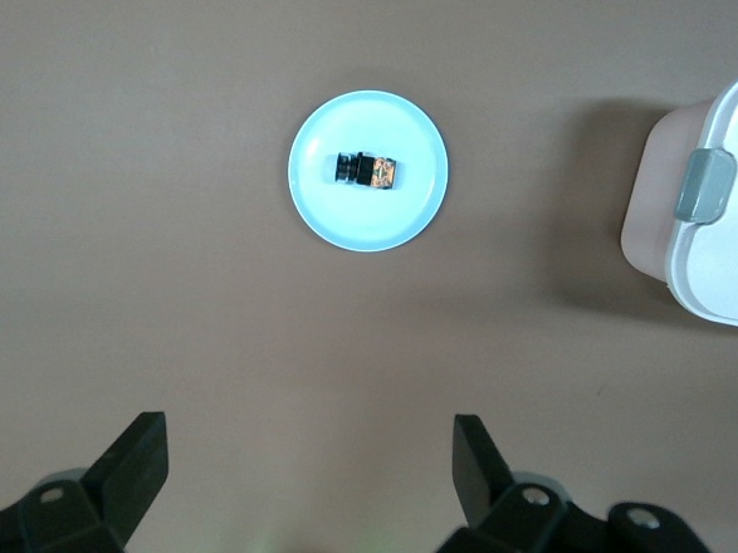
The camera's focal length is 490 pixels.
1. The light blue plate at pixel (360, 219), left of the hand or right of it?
right
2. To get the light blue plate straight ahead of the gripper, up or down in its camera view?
up
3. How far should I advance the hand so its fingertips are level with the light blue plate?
43.6 cm
